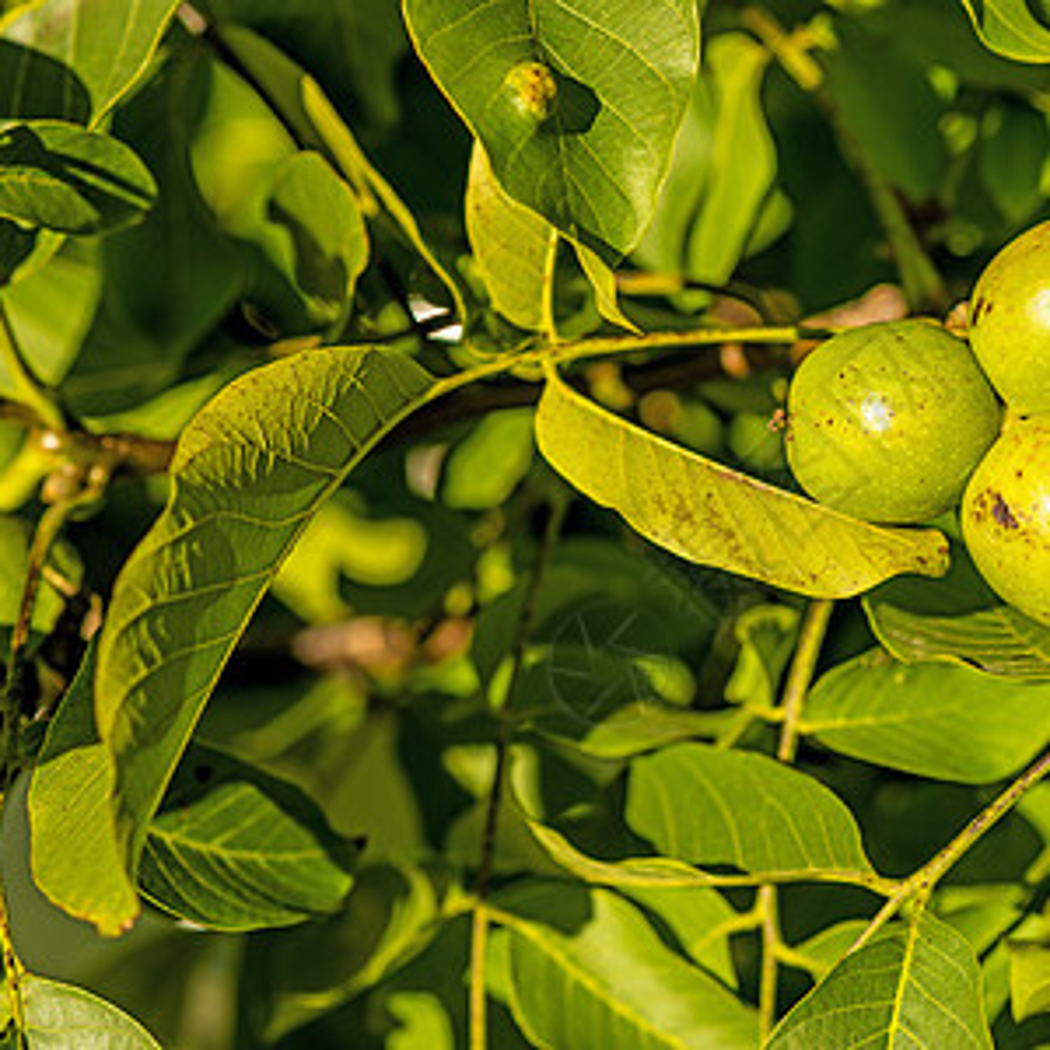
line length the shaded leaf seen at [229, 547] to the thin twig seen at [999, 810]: 15.2 centimeters
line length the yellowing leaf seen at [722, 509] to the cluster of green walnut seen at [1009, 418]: 6.1 centimeters
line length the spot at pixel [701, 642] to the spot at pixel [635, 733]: 7.2 centimeters
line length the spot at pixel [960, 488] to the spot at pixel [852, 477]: 2.3 centimeters
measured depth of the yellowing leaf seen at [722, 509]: 48.0 centimeters
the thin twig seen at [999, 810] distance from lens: 48.2 centimeters
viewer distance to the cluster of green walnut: 49.6 centimeters
